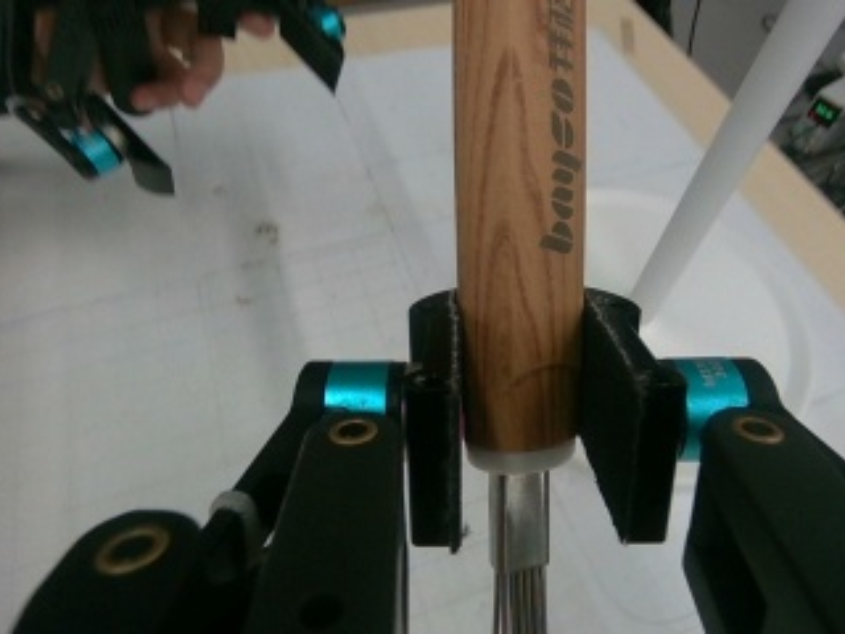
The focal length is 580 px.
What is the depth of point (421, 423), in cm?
7.1
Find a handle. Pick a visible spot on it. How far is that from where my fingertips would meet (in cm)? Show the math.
Where the fingertips would meet: at (504, 349), depth ≈ 11.2 cm
Handle: at (518, 35), depth ≈ 8.4 cm
Ahead = object depth - fingertip depth = 8.4 - 11.2 = -2.8 cm
Right of the fingertips ≈ 0.0 cm
Down from the fingertips ≈ -4.8 cm
Distance = √(ahead² + right² + down²) = √((-2.8)² + 0.0² + (-4.8)²) = 5.6 cm
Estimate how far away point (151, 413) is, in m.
0.297
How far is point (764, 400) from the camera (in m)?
0.068
